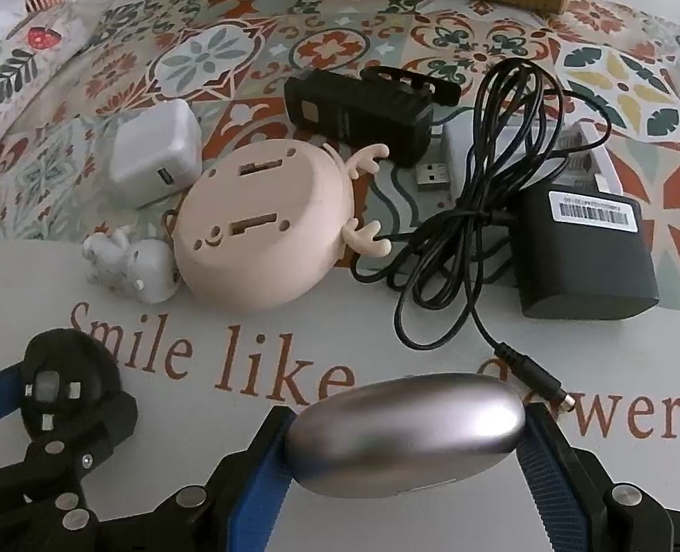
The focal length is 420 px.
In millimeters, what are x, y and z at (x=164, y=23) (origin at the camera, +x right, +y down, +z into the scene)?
(-164, -223, 305)

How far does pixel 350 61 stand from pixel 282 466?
8.56 inches

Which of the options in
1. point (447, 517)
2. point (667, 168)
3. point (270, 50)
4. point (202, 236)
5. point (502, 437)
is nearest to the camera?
point (502, 437)

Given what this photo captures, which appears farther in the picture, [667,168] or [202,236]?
[667,168]

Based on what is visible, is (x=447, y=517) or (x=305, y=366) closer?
(x=447, y=517)

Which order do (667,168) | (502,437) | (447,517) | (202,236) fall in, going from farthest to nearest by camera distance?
(667,168) > (202,236) > (447,517) > (502,437)

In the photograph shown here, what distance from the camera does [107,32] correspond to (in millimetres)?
329

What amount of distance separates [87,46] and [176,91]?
208 millimetres

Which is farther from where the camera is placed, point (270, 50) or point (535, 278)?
point (270, 50)

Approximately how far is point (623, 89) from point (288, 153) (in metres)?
0.206

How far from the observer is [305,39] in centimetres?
24.8

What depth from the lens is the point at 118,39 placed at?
31.2cm

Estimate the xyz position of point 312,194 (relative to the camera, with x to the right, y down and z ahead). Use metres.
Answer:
(-0.010, -0.027, 0.139)

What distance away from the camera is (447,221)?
0.143 metres

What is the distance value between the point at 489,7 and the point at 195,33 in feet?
0.719

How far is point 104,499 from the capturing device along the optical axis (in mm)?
141

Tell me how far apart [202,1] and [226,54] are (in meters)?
0.124

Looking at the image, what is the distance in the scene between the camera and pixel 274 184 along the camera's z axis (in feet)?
0.478

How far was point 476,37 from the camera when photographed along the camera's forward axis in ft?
0.755

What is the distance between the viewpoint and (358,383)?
0.147 meters

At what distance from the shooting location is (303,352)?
15.5 centimetres

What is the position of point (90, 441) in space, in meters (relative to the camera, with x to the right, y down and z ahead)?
(-0.093, 0.057, 0.126)

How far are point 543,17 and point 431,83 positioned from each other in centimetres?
14.2
